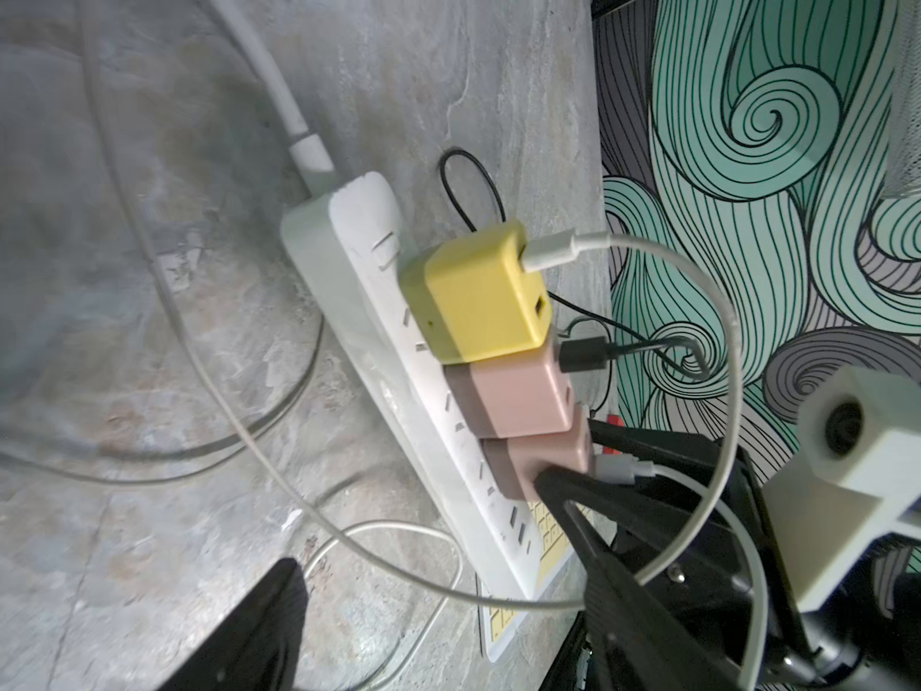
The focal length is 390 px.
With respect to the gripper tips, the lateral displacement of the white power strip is 3.4cm to the left.
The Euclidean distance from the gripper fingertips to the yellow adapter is 8.0cm.
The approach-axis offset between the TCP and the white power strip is 6.9cm.
